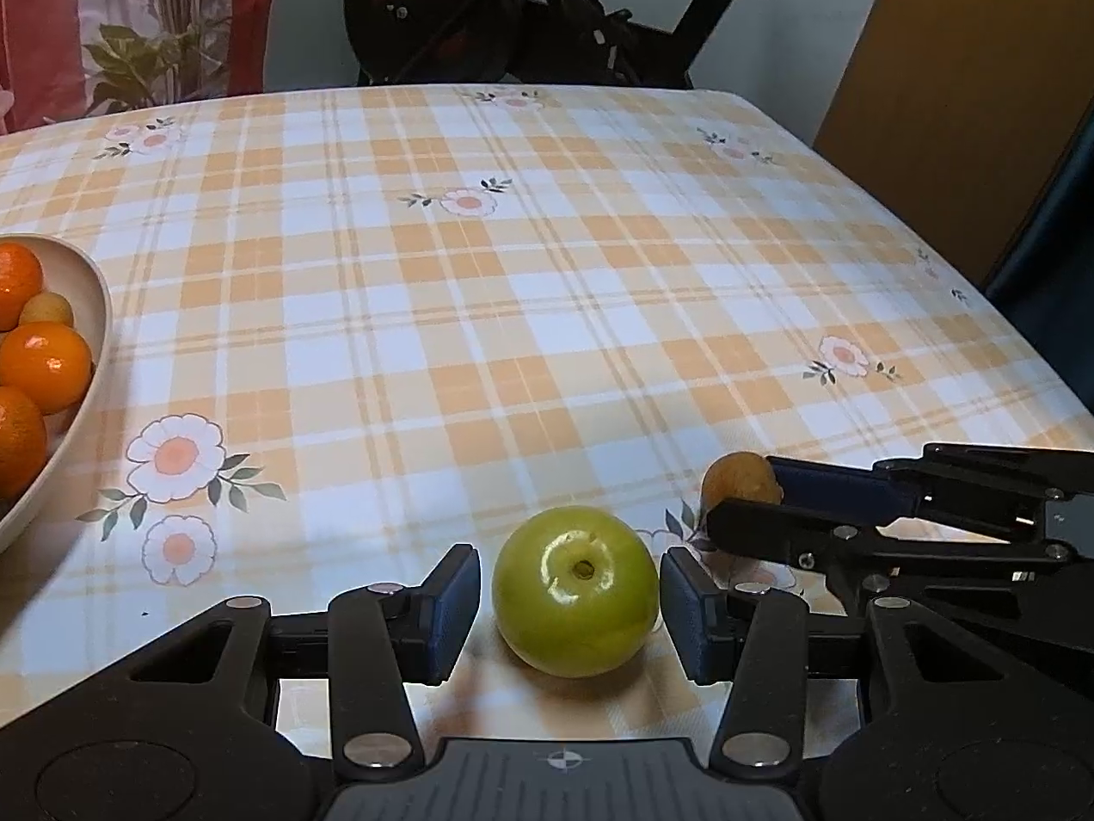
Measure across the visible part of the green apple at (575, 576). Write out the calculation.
Physical size ≈ 4.4 cm
Edge pixels: (575, 506), (575, 676)
Size in pixels = 676 - 506 = 170 px
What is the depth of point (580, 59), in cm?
109.4
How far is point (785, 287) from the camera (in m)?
0.35
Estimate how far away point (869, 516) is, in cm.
20.3
